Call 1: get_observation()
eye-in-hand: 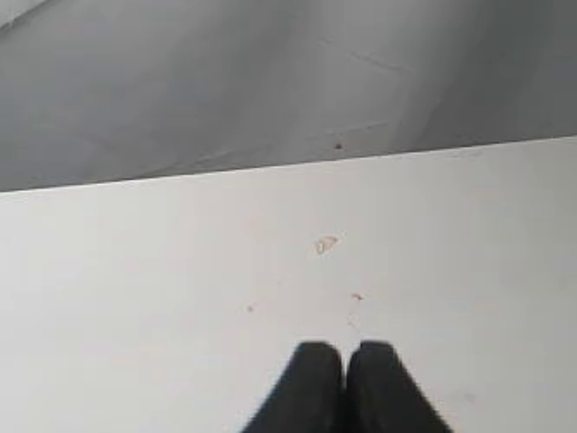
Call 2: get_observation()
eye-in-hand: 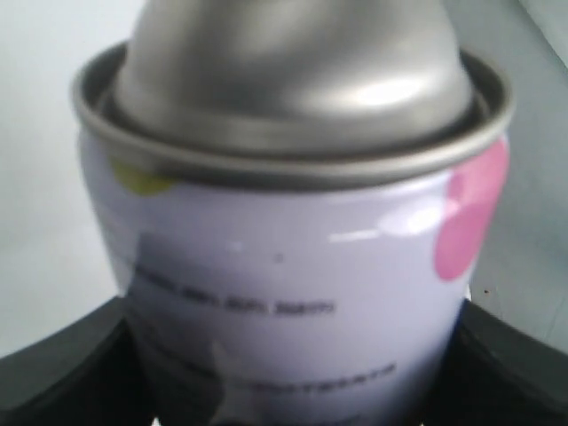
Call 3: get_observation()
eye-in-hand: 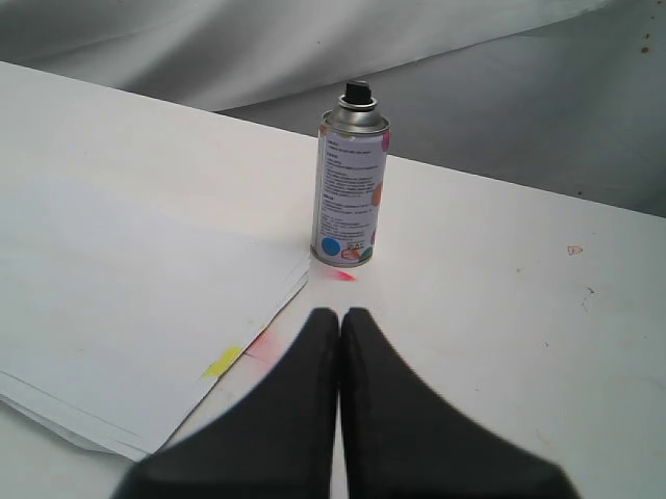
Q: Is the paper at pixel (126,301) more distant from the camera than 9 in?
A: yes
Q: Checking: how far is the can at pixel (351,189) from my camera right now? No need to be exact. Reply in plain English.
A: Relative to the camera, the can at pixel (351,189) sits at a depth of 17 in.
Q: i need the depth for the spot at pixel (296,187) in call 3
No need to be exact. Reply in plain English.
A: The depth of the spot at pixel (296,187) in call 3 is 23 in.
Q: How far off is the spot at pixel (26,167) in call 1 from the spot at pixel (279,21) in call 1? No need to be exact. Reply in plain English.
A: The segment joining the spot at pixel (279,21) in call 1 and the spot at pixel (26,167) in call 1 has a length of 13 in.
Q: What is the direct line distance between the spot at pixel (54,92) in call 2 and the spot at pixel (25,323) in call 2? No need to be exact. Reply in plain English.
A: From the spot at pixel (54,92) in call 2 to the spot at pixel (25,323) in call 2 it is 4 in.
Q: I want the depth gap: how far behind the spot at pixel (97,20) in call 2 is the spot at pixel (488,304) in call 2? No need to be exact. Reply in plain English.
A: Seen from the camera, the spot at pixel (488,304) in call 2 lies further off than the spot at pixel (97,20) in call 2 by about 22 in.
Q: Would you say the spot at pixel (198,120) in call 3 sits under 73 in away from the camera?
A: yes
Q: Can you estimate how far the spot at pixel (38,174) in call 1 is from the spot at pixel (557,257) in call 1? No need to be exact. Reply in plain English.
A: The direct distance between the spot at pixel (557,257) in call 1 and the spot at pixel (38,174) in call 1 works out to 25 in.
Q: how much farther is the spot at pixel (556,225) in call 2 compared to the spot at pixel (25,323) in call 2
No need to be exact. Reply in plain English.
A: The depth gap between the spot at pixel (25,323) in call 2 and the farther spot at pixel (556,225) in call 2 is 19 in.
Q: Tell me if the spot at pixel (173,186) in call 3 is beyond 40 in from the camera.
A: no
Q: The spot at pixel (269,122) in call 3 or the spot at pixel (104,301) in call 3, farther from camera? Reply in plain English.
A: Looking at the spot at pixel (269,122) in call 3 and the spot at pixel (104,301) in call 3, the one further back is the spot at pixel (269,122) in call 3.
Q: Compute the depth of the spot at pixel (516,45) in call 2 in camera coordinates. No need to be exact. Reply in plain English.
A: The image puts the spot at pixel (516,45) in call 2 at a depth of 24 in.
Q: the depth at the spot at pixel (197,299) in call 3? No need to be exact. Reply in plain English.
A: The camera is separated from the spot at pixel (197,299) in call 3 by 16 in.
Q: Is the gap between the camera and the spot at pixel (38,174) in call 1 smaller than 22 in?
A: no
